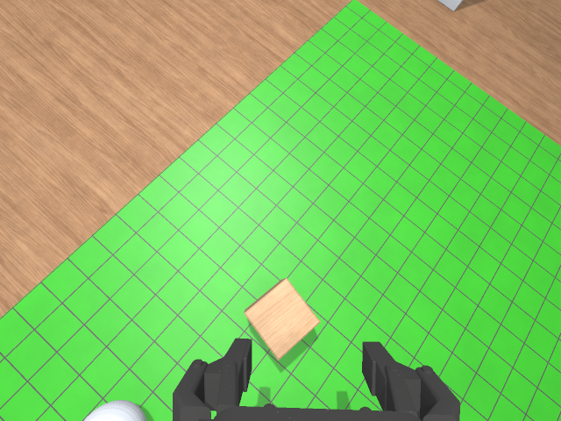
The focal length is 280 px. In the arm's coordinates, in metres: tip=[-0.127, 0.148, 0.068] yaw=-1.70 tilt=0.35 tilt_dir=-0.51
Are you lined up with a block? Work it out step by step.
Block: pixel (281, 317)
Spot straight below the gripper: (285, 330)
Gap right in the image ≈ -0.004 m
Gap up in the image ≈ 0.012 m
Image right, in the arm's axes = (cos(yaw), sin(yaw)) = (cos(-1.70), sin(-1.70)) = (-0.129, -0.992)
Image up, in the arm's axes = (-sin(yaw), cos(yaw)) = (0.992, -0.129)
Move = gap right × image right + gap up × image up = -0.004 × (-0.129, -0.992) + 0.012 × (0.992, -0.129) = (0.012, 0.002) m
Goal = tip + move = (-0.127, 0.148) + (0.012, 0.002) = (-0.115, 0.150) m
Distance to move = √(0.012² + 0.002²) = 0.012 m
Lined up (within 0.02 m)? 0.012 < 0.02, so yes
